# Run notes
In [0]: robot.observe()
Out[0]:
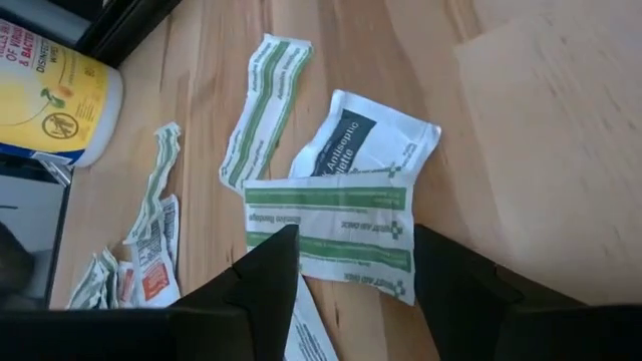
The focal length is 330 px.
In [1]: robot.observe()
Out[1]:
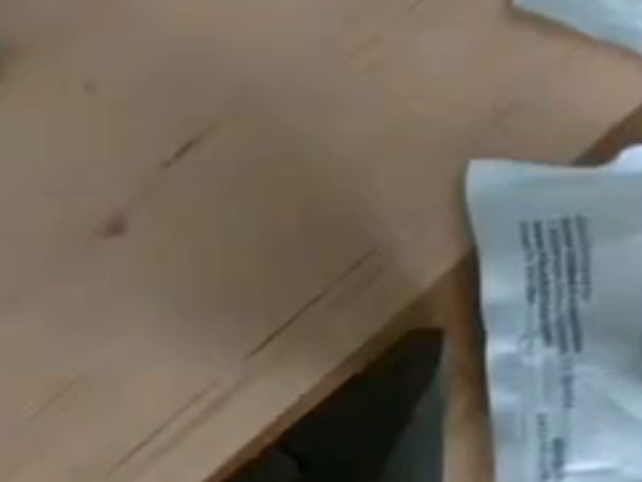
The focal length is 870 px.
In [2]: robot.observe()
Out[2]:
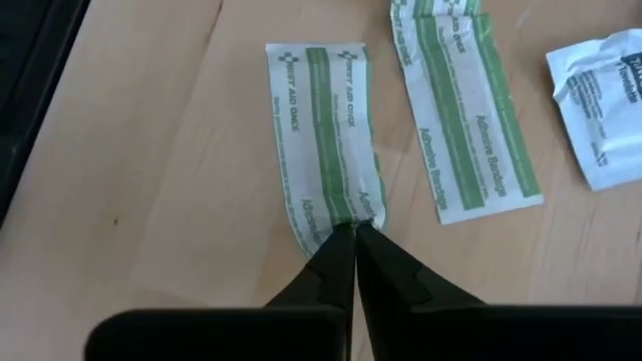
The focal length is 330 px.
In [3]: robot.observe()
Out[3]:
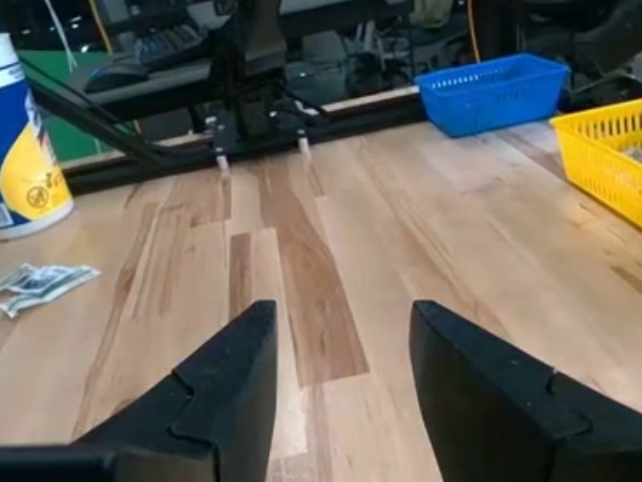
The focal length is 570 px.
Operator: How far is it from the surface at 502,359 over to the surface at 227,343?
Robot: Roughly 1.6 inches
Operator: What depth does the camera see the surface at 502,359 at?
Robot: Roughly 3.2 inches
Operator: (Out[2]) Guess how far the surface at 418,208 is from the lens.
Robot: Roughly 3.7 inches
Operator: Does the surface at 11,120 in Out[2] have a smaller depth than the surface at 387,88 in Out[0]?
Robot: Yep
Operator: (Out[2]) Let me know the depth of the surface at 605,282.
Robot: Roughly 3.6 inches
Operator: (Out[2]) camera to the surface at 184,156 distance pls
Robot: Roughly 3.7 inches
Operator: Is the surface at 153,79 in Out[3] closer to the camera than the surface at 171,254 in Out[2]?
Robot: Nope
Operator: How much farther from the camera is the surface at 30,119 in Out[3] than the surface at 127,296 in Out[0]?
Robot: 15.1 inches
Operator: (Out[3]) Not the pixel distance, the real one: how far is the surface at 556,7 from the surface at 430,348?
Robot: Roughly 134.6 inches
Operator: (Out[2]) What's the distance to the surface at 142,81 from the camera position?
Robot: Roughly 3.7 inches
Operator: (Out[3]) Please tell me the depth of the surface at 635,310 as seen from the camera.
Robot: Roughly 13.8 inches
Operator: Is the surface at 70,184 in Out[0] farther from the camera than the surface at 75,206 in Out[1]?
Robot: Yep
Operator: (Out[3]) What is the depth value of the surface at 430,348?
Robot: Roughly 3.6 inches
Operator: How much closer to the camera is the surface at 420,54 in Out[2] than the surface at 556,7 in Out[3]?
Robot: 114.9 inches
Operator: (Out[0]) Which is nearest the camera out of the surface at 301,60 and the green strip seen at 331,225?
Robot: The green strip seen at 331,225
